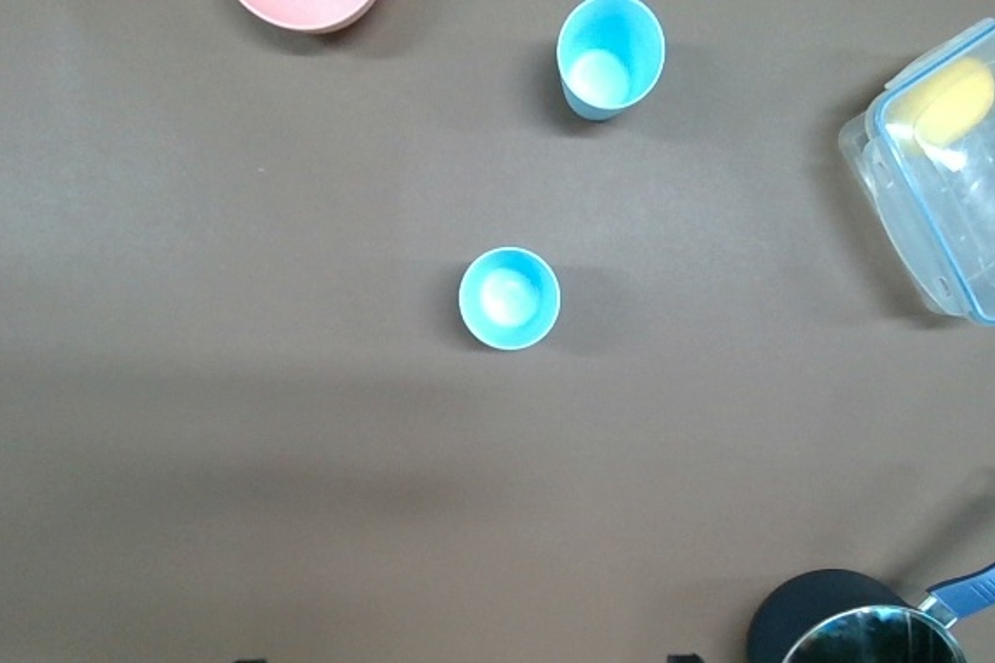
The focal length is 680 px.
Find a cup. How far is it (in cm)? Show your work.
Location: (609, 39)
Endpoints: (557, 60), (663, 60)
Apparent span = 663 − 557 = 106 px
Actual span ≈ 8.3 cm
Depth = focal length × actual span / apparent span = 680 × 8.3 / 106 = 53.2 cm
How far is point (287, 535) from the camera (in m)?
0.64
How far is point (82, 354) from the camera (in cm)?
60.4
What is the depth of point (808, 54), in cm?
55.3
